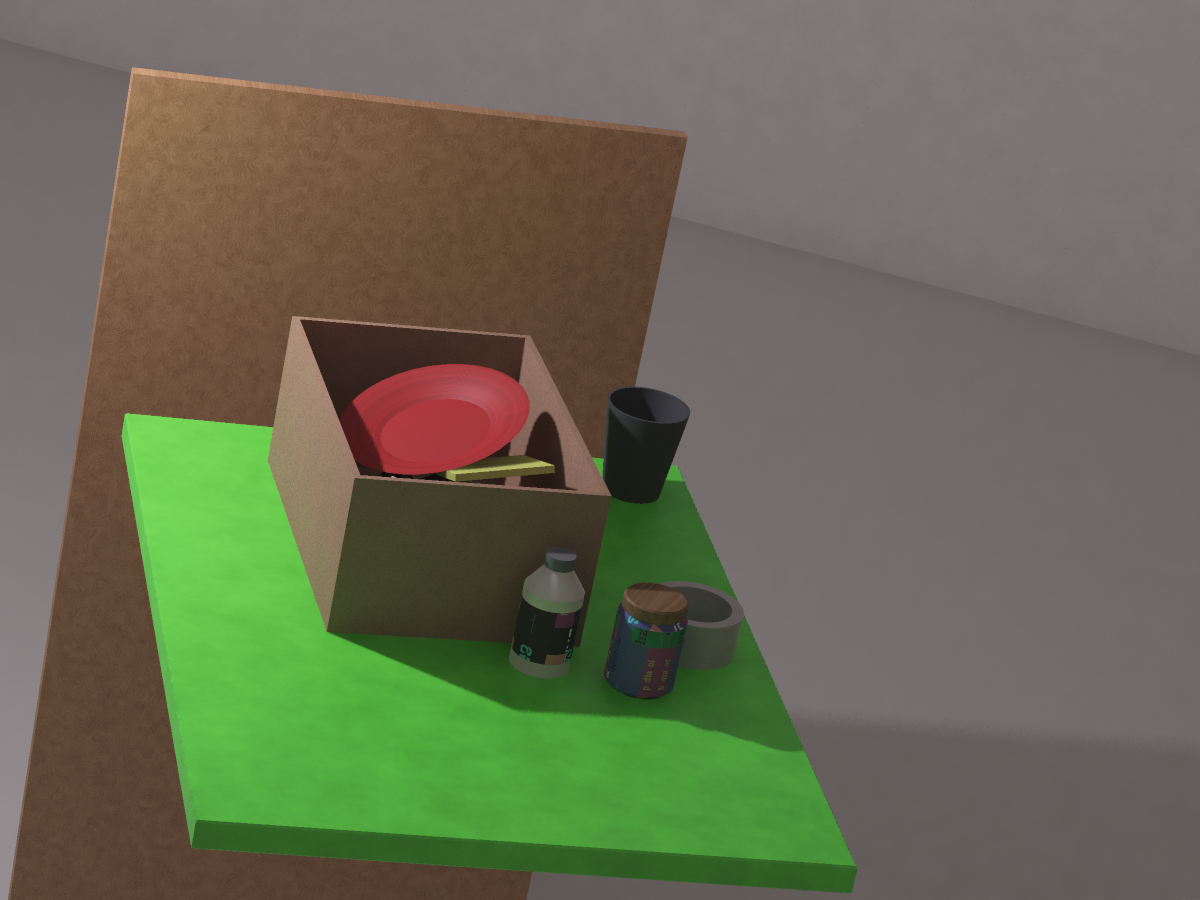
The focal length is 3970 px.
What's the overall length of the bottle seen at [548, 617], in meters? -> 0.13
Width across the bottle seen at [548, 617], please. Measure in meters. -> 0.06
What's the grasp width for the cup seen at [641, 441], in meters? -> 0.08
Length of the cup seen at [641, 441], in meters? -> 0.13
